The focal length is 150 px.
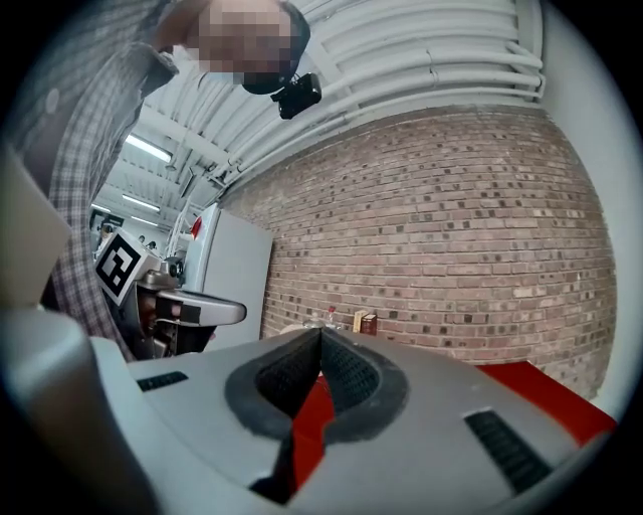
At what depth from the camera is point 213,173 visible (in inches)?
78.66

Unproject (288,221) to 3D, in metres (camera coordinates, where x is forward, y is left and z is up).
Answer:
(1.307, 0.280, 0.287)

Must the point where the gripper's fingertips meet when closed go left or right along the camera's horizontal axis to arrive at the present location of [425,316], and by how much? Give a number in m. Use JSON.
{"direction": "right", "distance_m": 0.520}

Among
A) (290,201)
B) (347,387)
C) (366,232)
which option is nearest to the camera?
(347,387)

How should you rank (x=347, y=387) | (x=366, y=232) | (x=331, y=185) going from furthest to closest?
1. (x=331, y=185)
2. (x=366, y=232)
3. (x=347, y=387)

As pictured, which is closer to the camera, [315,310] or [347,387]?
[347,387]

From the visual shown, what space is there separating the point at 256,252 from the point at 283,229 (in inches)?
13.01

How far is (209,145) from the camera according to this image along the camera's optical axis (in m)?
1.64

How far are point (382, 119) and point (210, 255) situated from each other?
172.1 centimetres

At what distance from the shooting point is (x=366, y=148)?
1040 mm

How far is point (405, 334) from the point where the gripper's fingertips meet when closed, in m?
0.79

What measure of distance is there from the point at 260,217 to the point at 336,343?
1.70 meters

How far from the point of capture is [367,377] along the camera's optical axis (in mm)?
60

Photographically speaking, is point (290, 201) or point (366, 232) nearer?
point (366, 232)

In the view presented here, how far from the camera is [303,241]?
1.16m

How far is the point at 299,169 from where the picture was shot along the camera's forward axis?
4.644ft

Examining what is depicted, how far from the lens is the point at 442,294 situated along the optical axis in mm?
610

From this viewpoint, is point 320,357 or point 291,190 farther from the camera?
point 291,190

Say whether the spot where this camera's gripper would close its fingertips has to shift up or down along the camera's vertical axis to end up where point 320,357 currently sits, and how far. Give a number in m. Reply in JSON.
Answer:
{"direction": "down", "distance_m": 0.021}

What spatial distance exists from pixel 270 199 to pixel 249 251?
758mm

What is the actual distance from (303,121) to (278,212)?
90.3 cm

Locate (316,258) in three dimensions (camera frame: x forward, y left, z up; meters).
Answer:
(1.057, 0.026, -0.025)

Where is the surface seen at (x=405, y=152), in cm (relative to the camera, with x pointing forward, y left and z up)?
(85.6, -58.5, 70.4)

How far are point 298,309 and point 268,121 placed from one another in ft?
6.78

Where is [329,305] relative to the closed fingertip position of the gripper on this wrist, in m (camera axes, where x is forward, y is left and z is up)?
(0.820, -0.059, -0.266)

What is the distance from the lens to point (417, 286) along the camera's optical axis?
2.248 ft

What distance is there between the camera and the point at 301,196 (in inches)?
50.93
